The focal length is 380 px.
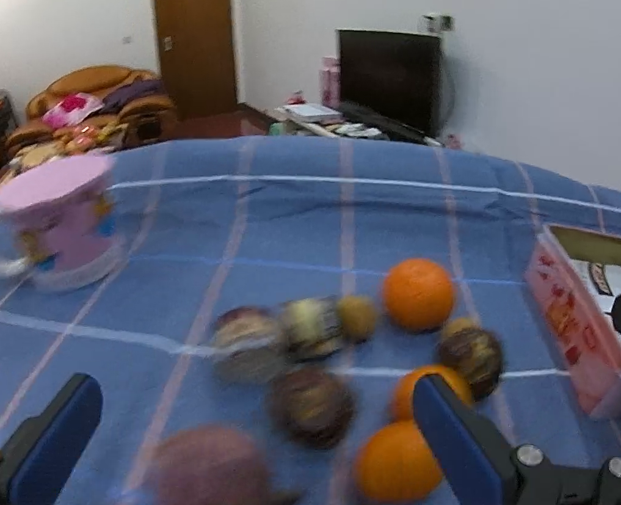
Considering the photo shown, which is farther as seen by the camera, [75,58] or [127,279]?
[75,58]

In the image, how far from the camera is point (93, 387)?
3.42 inches

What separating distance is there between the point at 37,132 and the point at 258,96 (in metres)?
2.243

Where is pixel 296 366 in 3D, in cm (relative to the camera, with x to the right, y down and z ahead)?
(-0.7, 6.2, 19.9)

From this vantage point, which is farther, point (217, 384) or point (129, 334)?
point (129, 334)

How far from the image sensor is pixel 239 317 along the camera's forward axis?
0.183 m

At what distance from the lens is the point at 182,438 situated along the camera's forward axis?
113 millimetres

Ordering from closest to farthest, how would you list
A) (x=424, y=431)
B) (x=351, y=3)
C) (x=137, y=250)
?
(x=424, y=431)
(x=137, y=250)
(x=351, y=3)

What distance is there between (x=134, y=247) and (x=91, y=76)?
3.749 metres

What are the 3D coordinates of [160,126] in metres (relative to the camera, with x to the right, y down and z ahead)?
(-1.251, -1.106, 2.902)

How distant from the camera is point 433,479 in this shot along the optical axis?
0.120m

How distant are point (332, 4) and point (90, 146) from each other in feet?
5.752

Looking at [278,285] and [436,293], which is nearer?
[436,293]

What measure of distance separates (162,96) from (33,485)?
353.2 centimetres

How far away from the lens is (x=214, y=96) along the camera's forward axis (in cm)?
402.6

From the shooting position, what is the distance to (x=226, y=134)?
3.478m

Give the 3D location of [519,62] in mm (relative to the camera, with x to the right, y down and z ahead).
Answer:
(812, -711, 1119)

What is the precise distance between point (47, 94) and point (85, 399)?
3.995 metres

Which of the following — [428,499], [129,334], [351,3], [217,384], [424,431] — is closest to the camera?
[424,431]

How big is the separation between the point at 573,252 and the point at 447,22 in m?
1.537

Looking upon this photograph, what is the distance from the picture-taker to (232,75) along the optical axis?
13.124 ft

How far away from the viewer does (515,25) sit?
41.86 inches

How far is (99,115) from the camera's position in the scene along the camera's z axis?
2745 millimetres
